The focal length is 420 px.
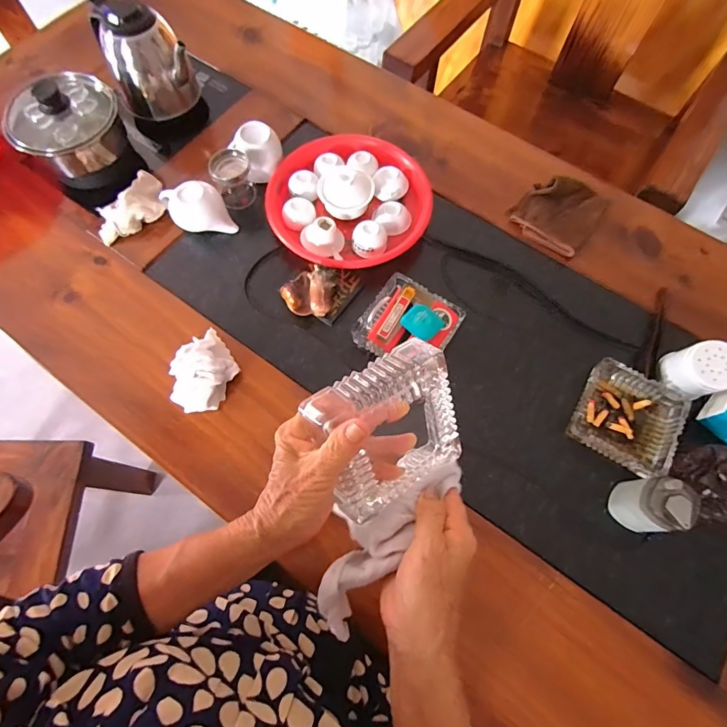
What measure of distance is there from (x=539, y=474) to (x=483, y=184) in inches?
19.15

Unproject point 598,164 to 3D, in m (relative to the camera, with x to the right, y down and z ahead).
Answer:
(0.682, -0.578, 1.214)

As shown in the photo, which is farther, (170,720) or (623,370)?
(623,370)

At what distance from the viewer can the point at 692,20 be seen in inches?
45.22

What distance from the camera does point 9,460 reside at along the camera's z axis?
0.87 metres

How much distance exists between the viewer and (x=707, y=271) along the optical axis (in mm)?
653

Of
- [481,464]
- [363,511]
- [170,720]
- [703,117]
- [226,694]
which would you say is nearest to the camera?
[170,720]

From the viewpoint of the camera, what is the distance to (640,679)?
450mm

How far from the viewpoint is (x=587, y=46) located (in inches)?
43.34

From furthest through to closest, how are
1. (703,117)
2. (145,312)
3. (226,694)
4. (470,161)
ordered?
(703,117), (470,161), (145,312), (226,694)

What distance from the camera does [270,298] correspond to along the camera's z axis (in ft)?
2.07

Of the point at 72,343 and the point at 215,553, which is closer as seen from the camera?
the point at 215,553

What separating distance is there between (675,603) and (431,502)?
1.283 feet

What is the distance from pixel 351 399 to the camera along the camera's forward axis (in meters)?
0.31

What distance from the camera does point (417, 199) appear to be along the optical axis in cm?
67.7

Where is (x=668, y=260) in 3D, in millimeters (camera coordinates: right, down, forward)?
(484, -163, 664)

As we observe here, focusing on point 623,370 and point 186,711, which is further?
point 623,370

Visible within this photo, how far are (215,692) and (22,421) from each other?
4.538ft

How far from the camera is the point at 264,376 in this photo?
0.59m

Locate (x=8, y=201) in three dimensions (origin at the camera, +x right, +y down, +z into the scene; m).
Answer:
(-0.629, -0.286, 0.741)

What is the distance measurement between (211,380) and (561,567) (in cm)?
49.3

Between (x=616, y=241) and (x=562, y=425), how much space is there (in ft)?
1.09

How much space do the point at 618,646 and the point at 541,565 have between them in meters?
0.11
